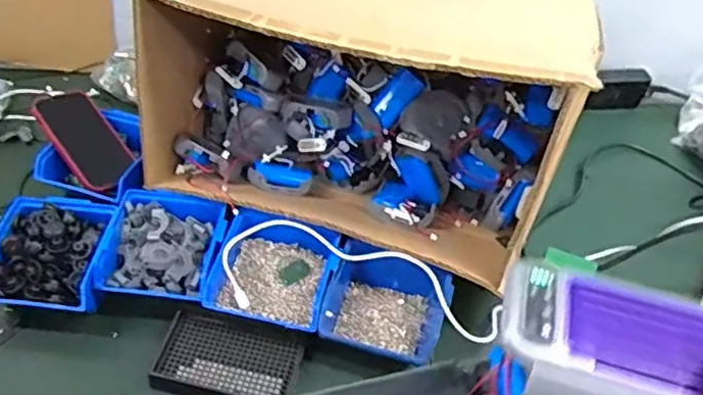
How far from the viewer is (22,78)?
945 mm

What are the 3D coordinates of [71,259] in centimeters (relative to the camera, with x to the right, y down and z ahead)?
(-28.9, 6.3, 60.8)

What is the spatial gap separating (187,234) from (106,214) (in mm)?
91

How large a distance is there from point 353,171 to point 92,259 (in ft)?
1.089

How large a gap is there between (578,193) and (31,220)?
26.49 inches

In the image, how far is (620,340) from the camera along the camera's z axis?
0.957 feet

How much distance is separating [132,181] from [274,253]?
0.190m

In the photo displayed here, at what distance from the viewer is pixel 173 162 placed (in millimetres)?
720

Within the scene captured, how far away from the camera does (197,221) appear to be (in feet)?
2.226

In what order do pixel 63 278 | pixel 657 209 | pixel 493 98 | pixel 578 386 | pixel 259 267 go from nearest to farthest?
pixel 578 386 < pixel 63 278 < pixel 259 267 < pixel 493 98 < pixel 657 209

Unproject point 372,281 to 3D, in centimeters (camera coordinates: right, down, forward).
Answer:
(2.1, 9.2, 68.1)

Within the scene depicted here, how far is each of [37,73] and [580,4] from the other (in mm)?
773

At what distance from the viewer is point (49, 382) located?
24.41 inches

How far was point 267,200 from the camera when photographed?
688 mm

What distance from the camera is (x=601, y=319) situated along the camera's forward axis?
29.6cm

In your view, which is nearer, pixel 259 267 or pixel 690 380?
pixel 690 380

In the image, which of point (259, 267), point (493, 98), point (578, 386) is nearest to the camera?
point (578, 386)

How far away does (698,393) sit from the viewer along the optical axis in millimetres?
276

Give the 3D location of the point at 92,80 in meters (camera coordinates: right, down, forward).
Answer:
(-0.402, -0.181, 0.941)

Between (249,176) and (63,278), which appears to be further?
(249,176)

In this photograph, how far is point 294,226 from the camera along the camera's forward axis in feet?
2.186

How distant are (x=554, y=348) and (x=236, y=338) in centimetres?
39.3

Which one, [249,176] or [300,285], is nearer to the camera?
[300,285]
